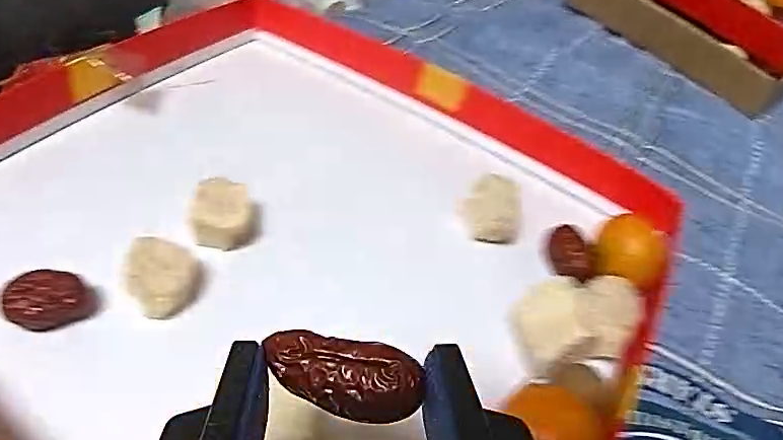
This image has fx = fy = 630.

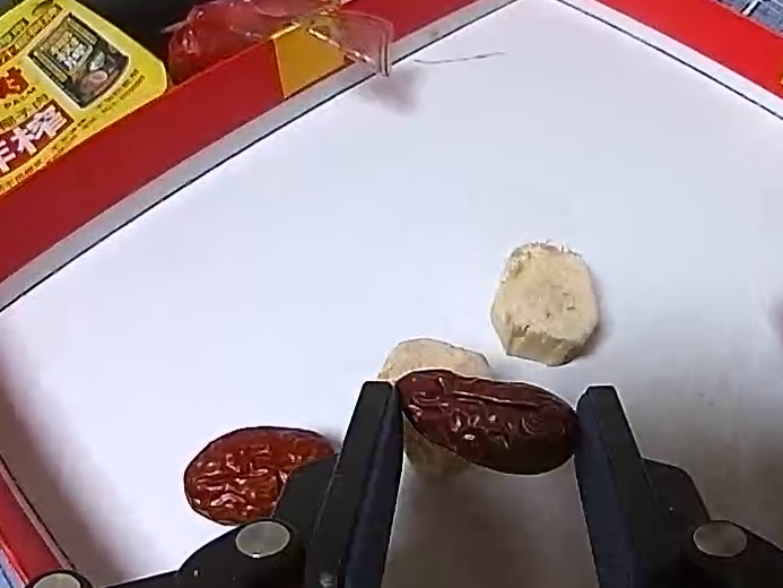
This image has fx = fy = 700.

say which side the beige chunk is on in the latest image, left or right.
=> right
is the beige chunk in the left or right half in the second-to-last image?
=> left
